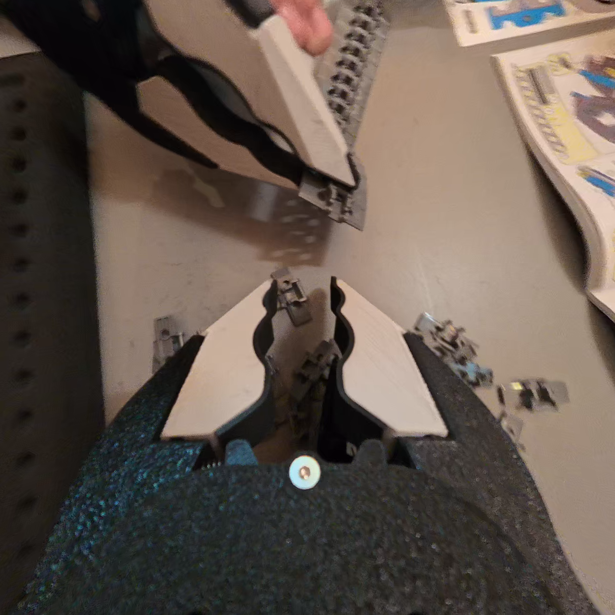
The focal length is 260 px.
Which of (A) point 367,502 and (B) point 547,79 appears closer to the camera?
(A) point 367,502

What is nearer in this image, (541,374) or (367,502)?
(367,502)

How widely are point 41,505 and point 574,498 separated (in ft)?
0.950

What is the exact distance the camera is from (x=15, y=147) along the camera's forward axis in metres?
0.163

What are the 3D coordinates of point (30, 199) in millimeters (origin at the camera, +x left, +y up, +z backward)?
(169, 66, -158)

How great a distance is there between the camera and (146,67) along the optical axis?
0.112 metres

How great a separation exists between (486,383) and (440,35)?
25.3 centimetres

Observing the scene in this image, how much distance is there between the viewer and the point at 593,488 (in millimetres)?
148

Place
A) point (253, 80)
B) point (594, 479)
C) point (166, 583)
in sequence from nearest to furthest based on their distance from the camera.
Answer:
point (166, 583)
point (253, 80)
point (594, 479)

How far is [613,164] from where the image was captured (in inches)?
6.44

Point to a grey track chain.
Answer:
(336, 199)

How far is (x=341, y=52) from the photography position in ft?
0.544

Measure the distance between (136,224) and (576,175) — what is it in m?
0.288

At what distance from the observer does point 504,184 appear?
17.7 cm

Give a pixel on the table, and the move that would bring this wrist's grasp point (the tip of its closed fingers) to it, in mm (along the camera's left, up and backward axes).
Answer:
(432,186), offset (-87, 68, -25)

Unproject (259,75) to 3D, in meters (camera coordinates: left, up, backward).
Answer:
(0.017, 0.083, -0.092)

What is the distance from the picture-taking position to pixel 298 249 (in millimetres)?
173

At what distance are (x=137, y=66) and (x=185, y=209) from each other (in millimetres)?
77

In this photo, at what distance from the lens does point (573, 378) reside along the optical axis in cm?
15.7
